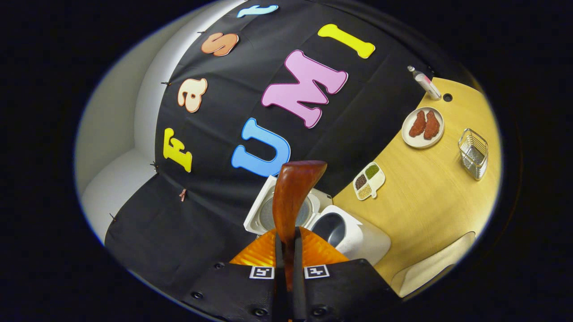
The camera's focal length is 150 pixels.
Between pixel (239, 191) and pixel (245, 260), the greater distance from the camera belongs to pixel (239, 191).
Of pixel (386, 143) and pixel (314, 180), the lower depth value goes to pixel (314, 180).
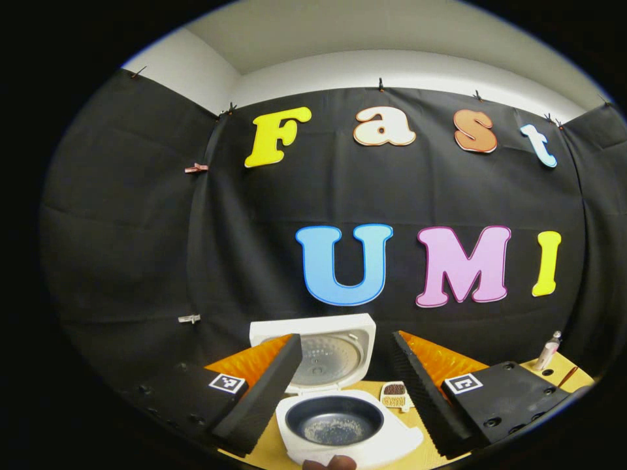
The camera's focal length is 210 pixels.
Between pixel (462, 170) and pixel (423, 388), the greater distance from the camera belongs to pixel (462, 170).
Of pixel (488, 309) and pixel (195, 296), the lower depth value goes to pixel (488, 309).
